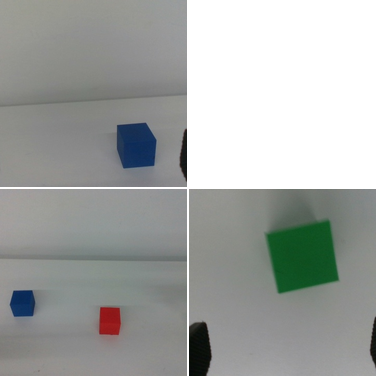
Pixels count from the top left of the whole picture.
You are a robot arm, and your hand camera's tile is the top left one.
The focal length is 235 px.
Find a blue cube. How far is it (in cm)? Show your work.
Pixel: (136, 144)
Endpoints: (134, 123), (138, 167)
Span in pixels = √((138 − 134)² + (167 − 123)²) = 44 px
True span ≈ 6.8 cm
Distance = focal length × true span / span in pixels = 235 × 6.8 / 44 = 36.3 cm
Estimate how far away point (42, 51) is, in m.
0.583
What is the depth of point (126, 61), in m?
0.604
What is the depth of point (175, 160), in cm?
38.6
